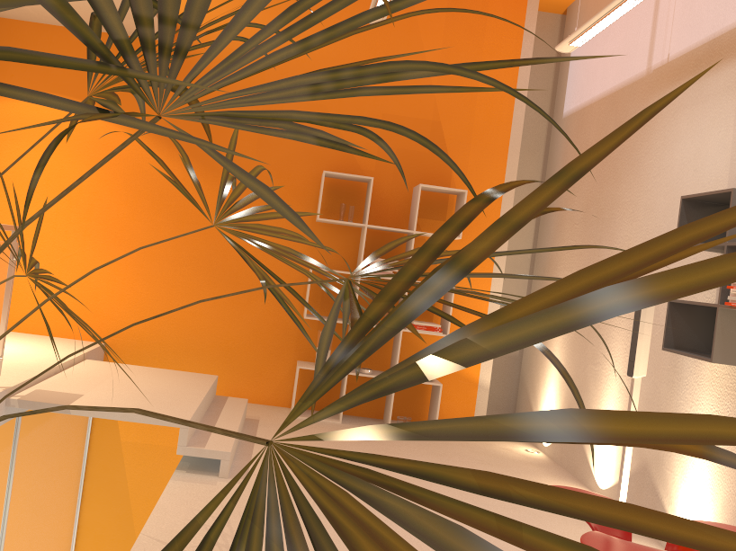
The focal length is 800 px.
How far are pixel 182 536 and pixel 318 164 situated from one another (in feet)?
20.3

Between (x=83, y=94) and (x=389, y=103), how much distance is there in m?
2.59

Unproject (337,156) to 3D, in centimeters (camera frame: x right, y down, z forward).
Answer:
(-26, -102, 679)

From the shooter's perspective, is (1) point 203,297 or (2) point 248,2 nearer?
(2) point 248,2

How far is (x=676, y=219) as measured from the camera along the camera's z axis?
15.4 feet

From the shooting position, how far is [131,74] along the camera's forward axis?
0.97m

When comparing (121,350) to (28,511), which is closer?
(28,511)

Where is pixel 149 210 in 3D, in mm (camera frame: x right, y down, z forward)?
(-1842, -546, 6650)

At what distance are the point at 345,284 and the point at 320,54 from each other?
5374 mm

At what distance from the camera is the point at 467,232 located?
6.91m

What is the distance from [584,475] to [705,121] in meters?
2.50

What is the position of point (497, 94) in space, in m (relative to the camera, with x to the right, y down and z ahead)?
(1.11, -1.56, 6.90)

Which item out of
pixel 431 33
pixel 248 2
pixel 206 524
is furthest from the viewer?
pixel 431 33

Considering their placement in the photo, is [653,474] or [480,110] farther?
[480,110]

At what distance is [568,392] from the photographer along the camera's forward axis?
19.9ft

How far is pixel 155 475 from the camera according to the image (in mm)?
6709

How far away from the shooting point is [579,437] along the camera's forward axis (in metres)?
0.65

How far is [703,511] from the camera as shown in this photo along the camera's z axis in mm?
4042

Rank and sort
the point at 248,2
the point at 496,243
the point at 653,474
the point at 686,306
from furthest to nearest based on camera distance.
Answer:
the point at 653,474
the point at 686,306
the point at 248,2
the point at 496,243

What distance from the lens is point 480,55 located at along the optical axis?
271 inches

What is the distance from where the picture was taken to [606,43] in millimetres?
6139

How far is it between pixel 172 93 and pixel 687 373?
4.56 meters

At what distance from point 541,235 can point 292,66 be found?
104 inches
